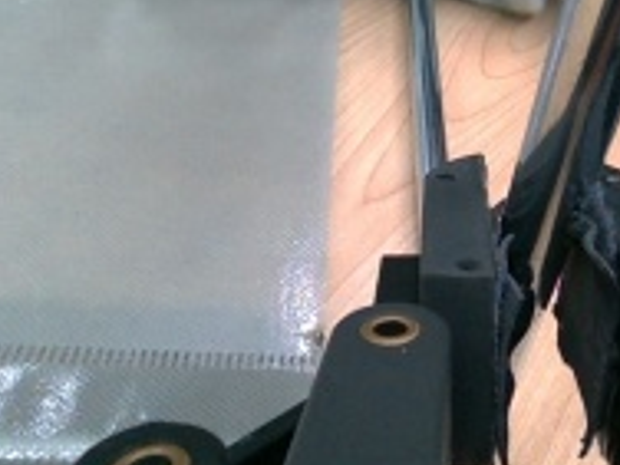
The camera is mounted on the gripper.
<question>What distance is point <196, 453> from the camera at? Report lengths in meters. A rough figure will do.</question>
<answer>roughly 0.06m</answer>
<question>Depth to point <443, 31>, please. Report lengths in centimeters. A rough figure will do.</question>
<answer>roughly 25cm</answer>
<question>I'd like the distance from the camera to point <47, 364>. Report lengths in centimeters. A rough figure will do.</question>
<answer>roughly 16cm</answer>
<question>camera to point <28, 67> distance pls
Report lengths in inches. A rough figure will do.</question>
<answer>roughly 9in</answer>
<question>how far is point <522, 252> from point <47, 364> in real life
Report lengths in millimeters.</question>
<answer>roughly 110mm</answer>
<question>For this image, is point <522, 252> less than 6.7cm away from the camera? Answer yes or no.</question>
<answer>no</answer>
